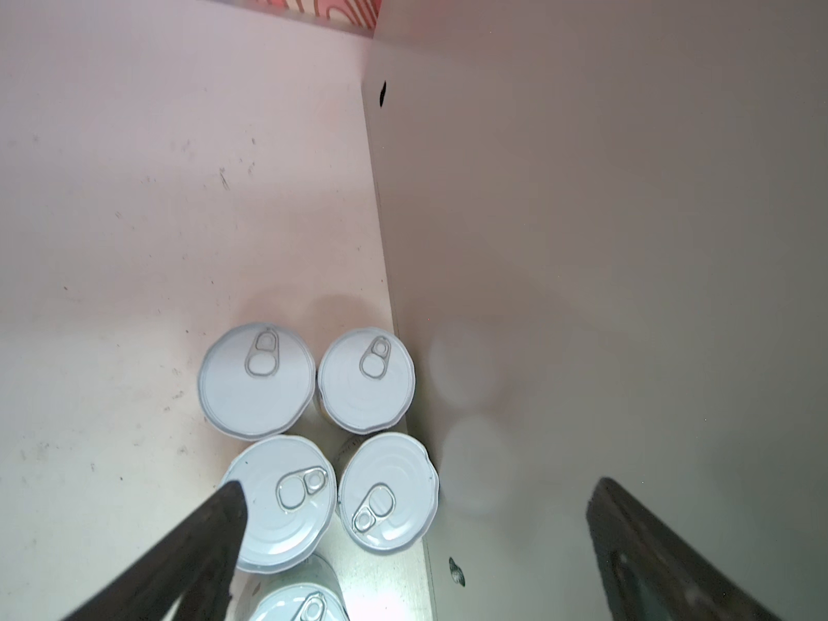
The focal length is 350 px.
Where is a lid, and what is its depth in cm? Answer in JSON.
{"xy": [259, 369], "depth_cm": 24.2}
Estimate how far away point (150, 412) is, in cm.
26.3
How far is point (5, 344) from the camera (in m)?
0.245
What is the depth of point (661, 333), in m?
0.109
